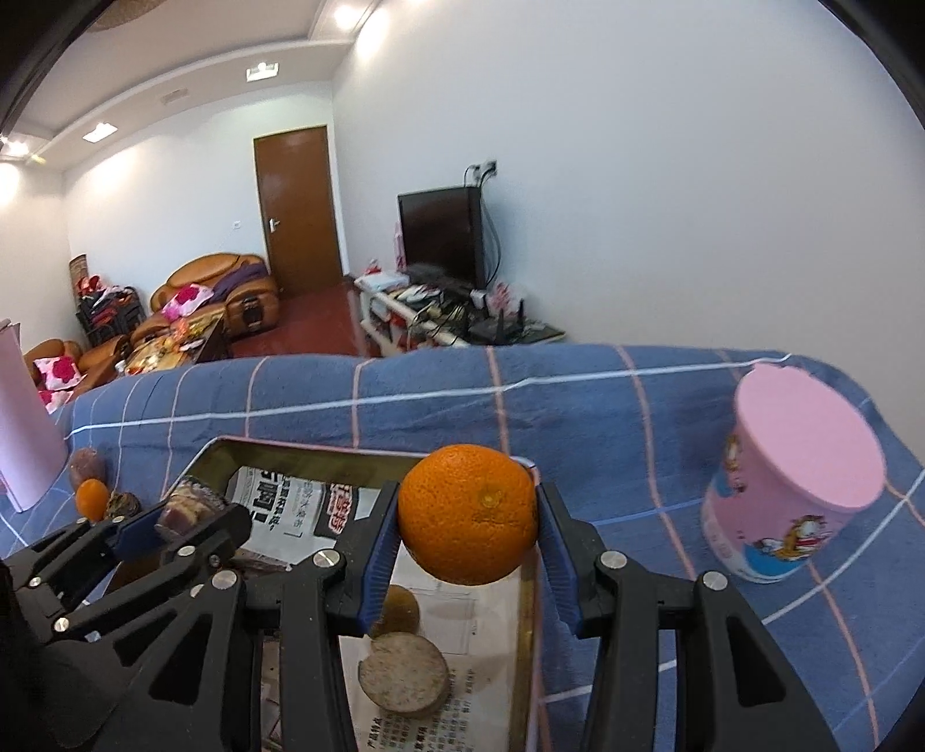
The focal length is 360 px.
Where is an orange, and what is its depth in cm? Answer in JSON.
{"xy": [467, 512], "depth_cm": 9.3}
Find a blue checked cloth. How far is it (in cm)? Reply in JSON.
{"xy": [636, 417], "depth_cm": 20.3}
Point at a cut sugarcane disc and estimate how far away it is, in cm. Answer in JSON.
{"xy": [403, 674], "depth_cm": 9.6}
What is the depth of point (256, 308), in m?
2.745
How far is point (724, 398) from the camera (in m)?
0.200
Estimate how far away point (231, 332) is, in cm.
265.0
